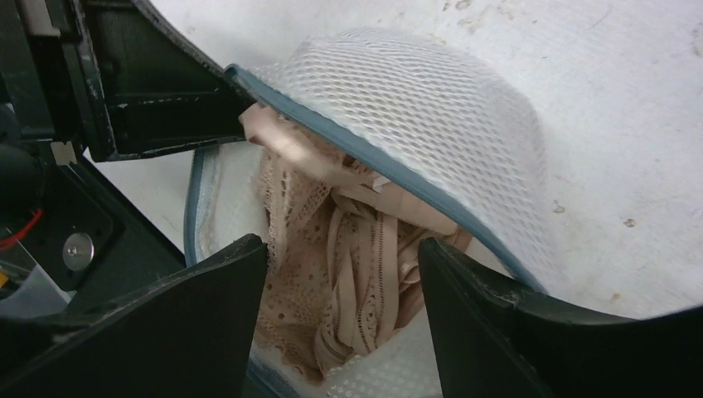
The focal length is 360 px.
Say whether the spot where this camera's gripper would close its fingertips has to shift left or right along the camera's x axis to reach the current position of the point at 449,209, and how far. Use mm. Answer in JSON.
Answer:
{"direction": "right", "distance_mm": 34}

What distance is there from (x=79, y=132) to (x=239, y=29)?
17.5 centimetres

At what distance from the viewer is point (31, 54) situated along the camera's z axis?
0.125 meters

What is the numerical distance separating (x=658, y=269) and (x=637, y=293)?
1.7cm

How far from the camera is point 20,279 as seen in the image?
0.298 meters

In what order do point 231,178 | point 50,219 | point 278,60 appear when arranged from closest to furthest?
point 231,178
point 278,60
point 50,219

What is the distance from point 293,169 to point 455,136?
0.199 feet

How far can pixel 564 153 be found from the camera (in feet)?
0.700

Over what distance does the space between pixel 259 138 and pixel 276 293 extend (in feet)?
0.230

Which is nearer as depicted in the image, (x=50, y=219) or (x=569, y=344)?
(x=569, y=344)

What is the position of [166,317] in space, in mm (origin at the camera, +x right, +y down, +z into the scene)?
(-36, 23, 70)

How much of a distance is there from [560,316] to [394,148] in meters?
0.064

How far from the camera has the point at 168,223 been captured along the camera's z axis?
0.274 m

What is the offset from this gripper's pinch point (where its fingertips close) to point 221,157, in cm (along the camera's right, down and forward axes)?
(-6.5, -4.0, 4.2)

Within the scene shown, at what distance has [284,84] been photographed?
0.128 m

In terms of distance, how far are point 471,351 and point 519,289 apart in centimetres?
2.0

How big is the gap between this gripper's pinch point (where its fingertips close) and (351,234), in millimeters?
15

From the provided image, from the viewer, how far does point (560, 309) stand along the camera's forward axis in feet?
0.238

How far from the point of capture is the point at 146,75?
157 millimetres

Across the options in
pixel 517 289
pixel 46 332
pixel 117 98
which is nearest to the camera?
pixel 46 332

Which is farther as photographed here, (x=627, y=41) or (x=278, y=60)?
(x=278, y=60)

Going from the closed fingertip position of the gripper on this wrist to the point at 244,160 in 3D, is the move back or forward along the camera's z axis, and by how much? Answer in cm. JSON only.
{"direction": "forward", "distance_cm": 3.6}

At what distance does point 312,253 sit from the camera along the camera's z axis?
16.5 cm

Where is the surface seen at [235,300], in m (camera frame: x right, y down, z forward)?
(-0.035, 0.032, 0.111)

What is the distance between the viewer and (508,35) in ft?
0.755

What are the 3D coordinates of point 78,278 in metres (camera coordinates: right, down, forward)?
(-0.213, 0.063, 0.279)

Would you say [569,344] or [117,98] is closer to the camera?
[569,344]
